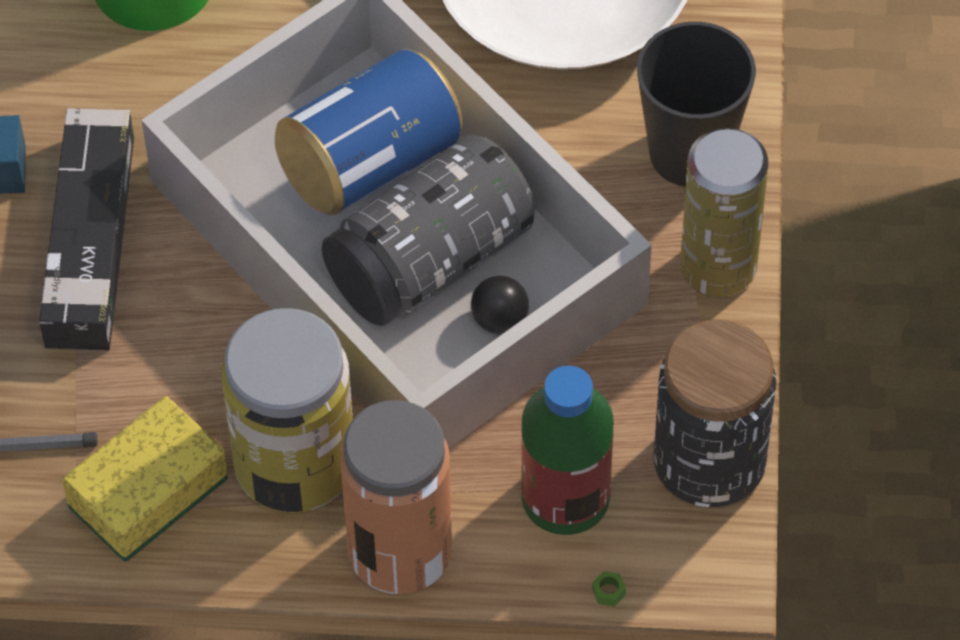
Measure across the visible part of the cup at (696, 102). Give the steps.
Physical size ≈ 7.3 cm
Endpoints: (643, 110), (750, 94)
Size in pixels = √((750 − 643)² + (110 − 94)²) = 108 px
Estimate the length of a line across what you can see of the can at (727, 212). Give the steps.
Physical size ≈ 5.2 cm
Endpoints: (684, 208), (762, 216)
Size in pixels = √((762 − 684)² + (216 − 208)²) = 78 px
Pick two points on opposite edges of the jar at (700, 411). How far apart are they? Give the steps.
Physical size ≈ 7.3 cm
Endpoints: (657, 407), (771, 419)
Size in pixels = √((771 − 657)² + (419 − 407)²) = 115 px
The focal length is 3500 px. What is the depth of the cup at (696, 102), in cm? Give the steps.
Depth = focal length × physical size / size in pixels = 3500 × 7.3 / 108 = 236.6 cm
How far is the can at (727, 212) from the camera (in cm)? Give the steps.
Depth = focal length × physical size / size in pixels = 3500 × 5.2 / 78 = 233.3 cm
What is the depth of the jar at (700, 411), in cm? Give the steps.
Depth = focal length × physical size / size in pixels = 3500 × 7.3 / 115 = 222.2 cm
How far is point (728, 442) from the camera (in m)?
2.232
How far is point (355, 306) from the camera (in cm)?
237.8
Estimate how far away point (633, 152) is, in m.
2.460
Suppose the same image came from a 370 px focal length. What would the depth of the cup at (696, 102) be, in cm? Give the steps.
Depth = focal length × physical size / size in pixels = 370 × 7.3 / 108 = 25.0 cm
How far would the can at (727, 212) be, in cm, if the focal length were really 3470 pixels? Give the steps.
Depth = focal length × physical size / size in pixels = 3470 × 5.2 / 78 = 231.3 cm
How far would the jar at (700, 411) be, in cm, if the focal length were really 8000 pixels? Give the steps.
Depth = focal length × physical size / size in pixels = 8000 × 7.3 / 115 = 507.8 cm
